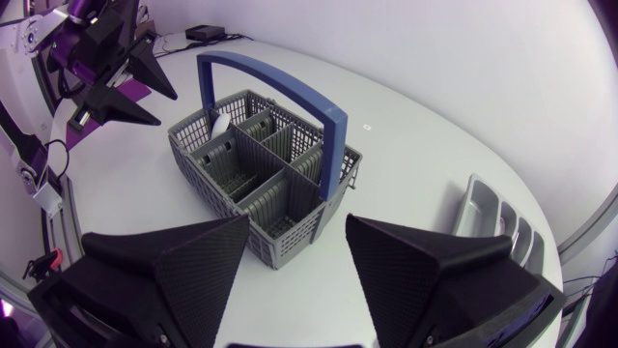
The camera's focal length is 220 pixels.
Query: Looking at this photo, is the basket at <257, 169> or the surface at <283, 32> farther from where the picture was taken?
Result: the surface at <283, 32>
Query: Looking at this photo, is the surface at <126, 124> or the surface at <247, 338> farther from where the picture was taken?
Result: the surface at <126, 124>
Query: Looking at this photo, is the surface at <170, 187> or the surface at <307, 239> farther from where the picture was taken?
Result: the surface at <170, 187>
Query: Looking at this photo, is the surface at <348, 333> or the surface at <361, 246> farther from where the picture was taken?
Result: the surface at <348, 333>
